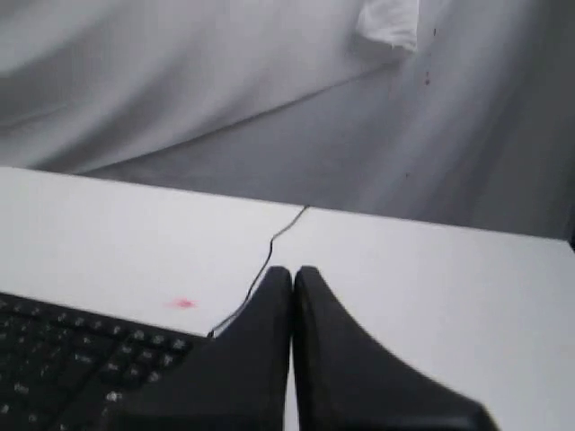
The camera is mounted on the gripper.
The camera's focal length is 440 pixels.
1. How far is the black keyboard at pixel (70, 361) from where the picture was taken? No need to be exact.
About 36 centimeters.
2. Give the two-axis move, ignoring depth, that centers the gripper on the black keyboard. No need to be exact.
Left: 18 centimeters; down: 18 centimeters.
